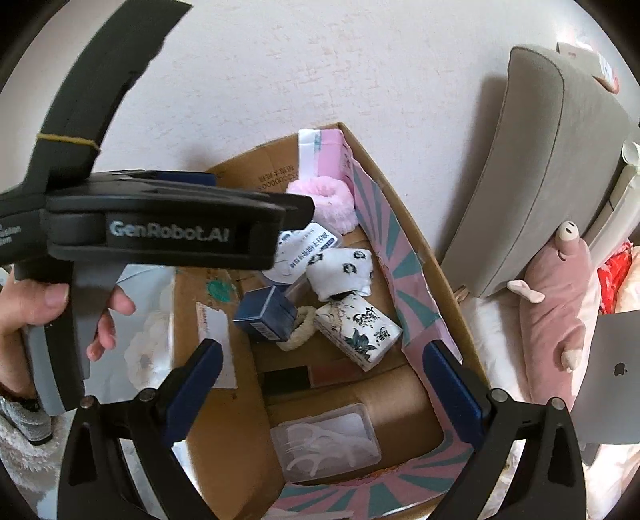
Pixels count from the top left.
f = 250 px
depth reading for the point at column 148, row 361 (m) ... 0.238
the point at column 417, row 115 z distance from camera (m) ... 0.231
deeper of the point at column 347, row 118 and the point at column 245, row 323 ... point at column 347, row 118
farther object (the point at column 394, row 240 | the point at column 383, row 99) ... point at column 383, row 99
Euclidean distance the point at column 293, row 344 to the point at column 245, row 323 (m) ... 0.046
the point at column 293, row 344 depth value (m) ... 0.204
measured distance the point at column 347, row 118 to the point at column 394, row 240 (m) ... 0.151
